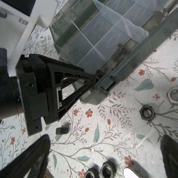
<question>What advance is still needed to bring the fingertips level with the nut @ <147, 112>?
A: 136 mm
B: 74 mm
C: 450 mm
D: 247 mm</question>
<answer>B</answer>
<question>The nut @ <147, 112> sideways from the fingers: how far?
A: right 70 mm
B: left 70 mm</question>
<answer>A</answer>
